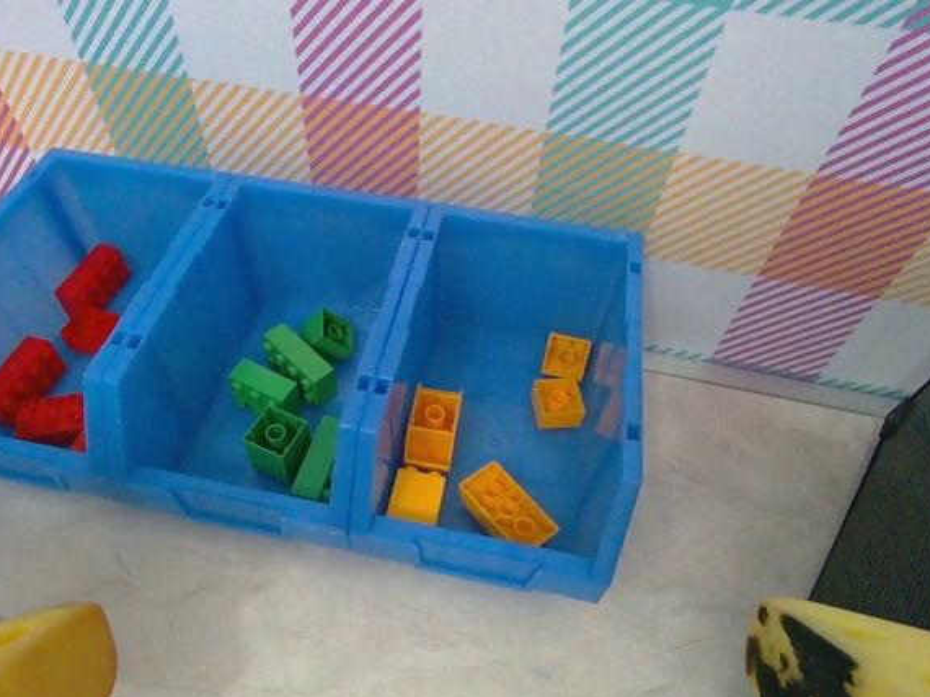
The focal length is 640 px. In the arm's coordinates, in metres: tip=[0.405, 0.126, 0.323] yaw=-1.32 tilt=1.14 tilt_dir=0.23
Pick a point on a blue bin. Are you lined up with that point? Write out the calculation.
Blue bin: at (216, 497)
Where the gripper would land if lowered vertically: below the picture
Offset right in the picture ≈ -0.116 m
Offset up in the picture ≈ 0.164 m
Picture right, in the arm's axes = (cos(yaw), sin(yaw)) = (cos(-1.32), sin(-1.32)) = (0.248, -0.969)
Picture up, in the arm's axes = (-sin(yaw), cos(yaw)) = (0.969, 0.248)
Move = offset right · picture right + offset up · picture up = -0.116 · (0.248, -0.969) + 0.164 · (0.969, 0.248) = (0.130, 0.153) m
Goal = tip + move = (0.405, 0.126) + (0.130, 0.153) = (0.535, 0.279) m
Distance to move = √(0.130² + 0.153²) = 0.201 m
Lined up (within 0.02 m)? 0.201 ≥ 0.02, so no
